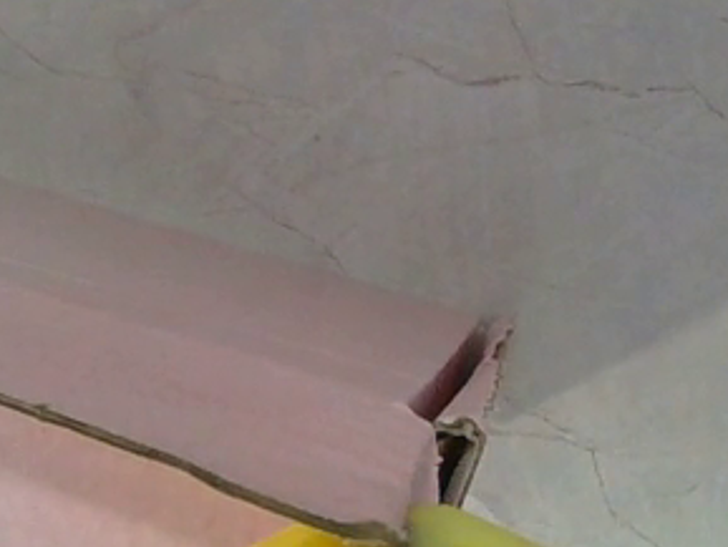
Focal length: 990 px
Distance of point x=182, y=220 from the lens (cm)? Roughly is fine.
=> 25 cm
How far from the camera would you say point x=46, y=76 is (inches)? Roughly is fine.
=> 10 in
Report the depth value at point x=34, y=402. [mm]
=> 107 mm
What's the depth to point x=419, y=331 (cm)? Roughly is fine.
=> 22 cm
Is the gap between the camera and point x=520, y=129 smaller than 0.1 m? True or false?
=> False
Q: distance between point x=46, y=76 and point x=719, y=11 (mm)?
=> 167 mm
